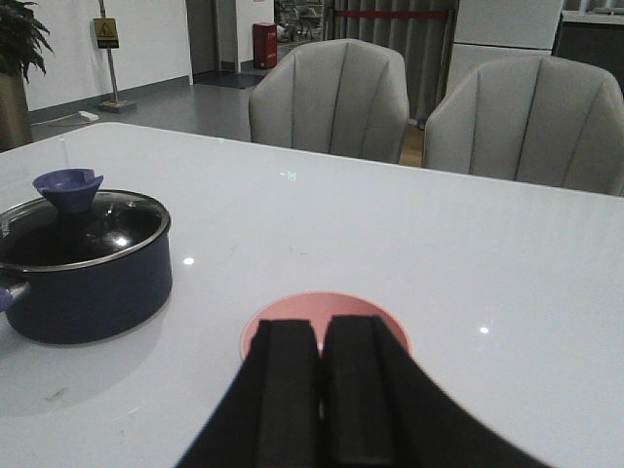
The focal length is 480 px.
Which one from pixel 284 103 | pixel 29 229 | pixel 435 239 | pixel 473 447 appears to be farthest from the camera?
pixel 284 103

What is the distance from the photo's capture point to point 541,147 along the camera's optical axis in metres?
1.165

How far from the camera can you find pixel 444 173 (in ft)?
2.876

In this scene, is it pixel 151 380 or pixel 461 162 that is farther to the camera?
pixel 461 162

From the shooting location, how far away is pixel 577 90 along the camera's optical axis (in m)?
1.110

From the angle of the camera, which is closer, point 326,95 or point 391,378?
point 391,378

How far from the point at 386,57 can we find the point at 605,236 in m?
0.808

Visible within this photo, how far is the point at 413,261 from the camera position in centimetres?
60.0

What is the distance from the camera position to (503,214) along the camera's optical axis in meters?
0.727

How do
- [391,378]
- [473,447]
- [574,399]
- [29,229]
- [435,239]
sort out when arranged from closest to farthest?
[473,447] → [391,378] → [574,399] → [29,229] → [435,239]

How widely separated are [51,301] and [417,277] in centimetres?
38.2

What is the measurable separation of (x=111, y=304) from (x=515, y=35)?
8.481ft

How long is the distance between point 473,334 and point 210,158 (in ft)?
2.041

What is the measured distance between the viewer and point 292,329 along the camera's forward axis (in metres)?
0.112

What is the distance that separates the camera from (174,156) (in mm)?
932

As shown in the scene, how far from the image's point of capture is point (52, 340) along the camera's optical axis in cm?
44.6

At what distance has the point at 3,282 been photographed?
405mm

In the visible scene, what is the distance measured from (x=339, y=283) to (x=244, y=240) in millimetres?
158

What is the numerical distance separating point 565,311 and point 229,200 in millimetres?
489

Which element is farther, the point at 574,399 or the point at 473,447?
the point at 574,399

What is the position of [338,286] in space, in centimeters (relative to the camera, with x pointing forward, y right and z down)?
(54.9, 2.7, 7.2)

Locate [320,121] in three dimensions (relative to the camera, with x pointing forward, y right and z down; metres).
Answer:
(1.379, 0.013, -0.297)

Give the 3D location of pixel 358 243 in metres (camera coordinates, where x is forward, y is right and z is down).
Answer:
(0.639, 0.057, 0.026)
